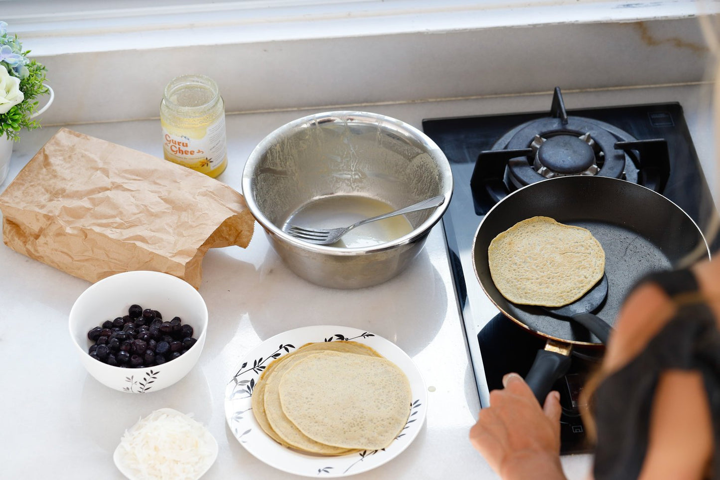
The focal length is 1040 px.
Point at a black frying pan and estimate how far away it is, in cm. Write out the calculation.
Position in the image: (621, 239)
Edge pixels: (509, 316), (664, 197)
Apparent size = √((664 - 509)² + (316 - 197)²) = 195 px
Physical size ≈ 22.3 cm
Distance from the camera = focal length × physical size / apparent size = 1040 × 22.3 / 195 = 118.9 cm
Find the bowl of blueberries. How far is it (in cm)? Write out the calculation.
Position in the image: (139, 329)
Edge pixels: (70, 335), (207, 323)
Apparent size = √((207 - 70)² + (335 - 323)²) = 138 px
Physical size ≈ 14.1 cm
Distance from the camera = focal length × physical size / apparent size = 1040 × 14.1 / 138 = 106.3 cm
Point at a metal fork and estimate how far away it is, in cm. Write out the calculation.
Position in the image: (341, 231)
Edge pixels: (286, 233), (443, 201)
Apparent size = √((443 - 286)² + (233 - 201)²) = 160 px
Physical size ≈ 18.2 cm
Distance from the camera = focal length × physical size / apparent size = 1040 × 18.2 / 160 = 118.3 cm
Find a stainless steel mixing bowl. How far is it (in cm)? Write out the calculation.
Position in the image: (345, 173)
Edge pixels: (242, 190), (451, 187)
Apparent size = √((451 - 242)² + (190 - 187)²) = 209 px
Physical size ≈ 24.7 cm
Distance from the camera = focal length × physical size / apparent size = 1040 × 24.7 / 209 = 122.9 cm
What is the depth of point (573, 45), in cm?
135.9
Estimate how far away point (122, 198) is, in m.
1.140
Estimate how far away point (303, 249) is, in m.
1.094
